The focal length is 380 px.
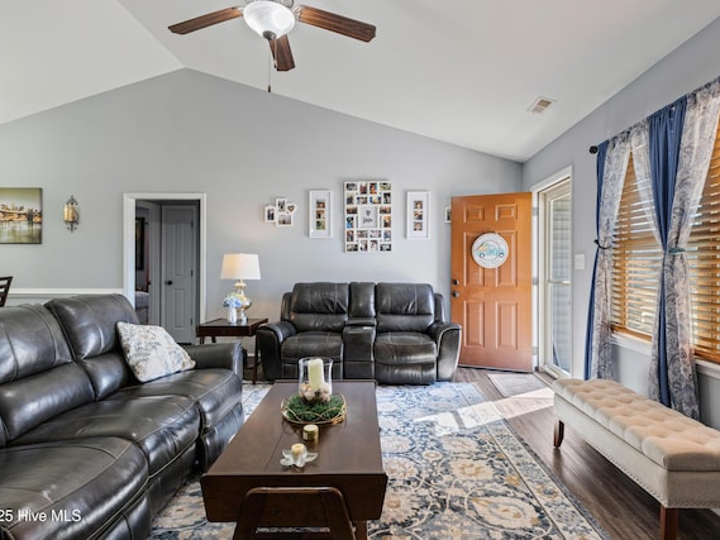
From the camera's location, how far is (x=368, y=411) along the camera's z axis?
2006mm

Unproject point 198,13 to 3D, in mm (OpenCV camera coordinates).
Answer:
(-1365, -2173, 3269)

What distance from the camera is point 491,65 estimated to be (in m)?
2.82

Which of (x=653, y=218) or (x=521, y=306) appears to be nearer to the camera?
(x=653, y=218)

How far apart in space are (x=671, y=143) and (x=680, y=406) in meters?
1.46

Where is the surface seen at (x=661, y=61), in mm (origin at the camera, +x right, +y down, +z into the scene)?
(1873, -1298, 2306)

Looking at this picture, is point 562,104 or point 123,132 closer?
point 562,104

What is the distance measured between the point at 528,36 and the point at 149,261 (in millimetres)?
5854

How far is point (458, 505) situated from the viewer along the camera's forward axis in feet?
6.12

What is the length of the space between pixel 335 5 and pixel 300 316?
2974mm

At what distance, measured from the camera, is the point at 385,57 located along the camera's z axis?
3.13 meters

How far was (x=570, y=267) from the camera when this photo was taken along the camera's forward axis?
11.6 ft

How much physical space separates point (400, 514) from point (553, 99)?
3189mm

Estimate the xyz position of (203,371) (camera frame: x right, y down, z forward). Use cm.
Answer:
(-104, 67, 257)

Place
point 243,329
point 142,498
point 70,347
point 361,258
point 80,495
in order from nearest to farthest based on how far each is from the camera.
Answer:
point 80,495
point 142,498
point 70,347
point 243,329
point 361,258

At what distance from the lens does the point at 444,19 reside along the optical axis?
246 centimetres

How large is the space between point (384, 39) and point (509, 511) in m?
3.15

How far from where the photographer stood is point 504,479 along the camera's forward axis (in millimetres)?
2075

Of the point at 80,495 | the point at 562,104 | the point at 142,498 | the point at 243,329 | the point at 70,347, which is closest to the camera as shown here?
the point at 80,495

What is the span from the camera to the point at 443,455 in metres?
2.34

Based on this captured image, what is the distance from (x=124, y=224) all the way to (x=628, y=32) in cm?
528

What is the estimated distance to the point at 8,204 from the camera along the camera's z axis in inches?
192

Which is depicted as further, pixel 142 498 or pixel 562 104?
pixel 562 104
